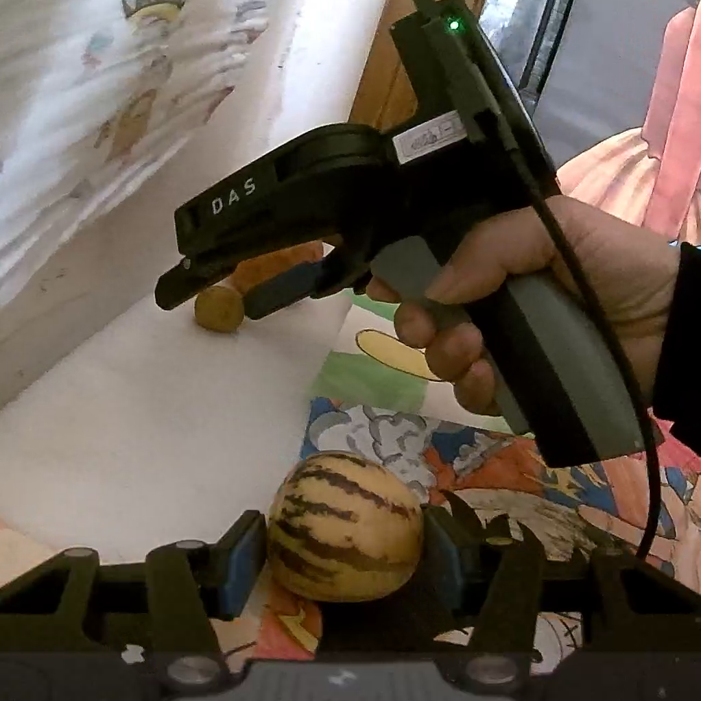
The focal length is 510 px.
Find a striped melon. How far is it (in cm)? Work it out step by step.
Location: (344, 527)
Endpoints: (268, 527), (422, 527)
Size in pixels = 422 - 268 = 154 px
Physical size ≈ 4.2 cm
Distance = focal length * physical size / size in pixels = 510 * 4.2 / 154 = 13.9 cm
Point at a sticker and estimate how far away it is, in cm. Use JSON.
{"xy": [440, 131], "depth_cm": 15.6}
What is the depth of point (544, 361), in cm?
17.4
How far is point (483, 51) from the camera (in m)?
0.15
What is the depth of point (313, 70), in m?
0.36
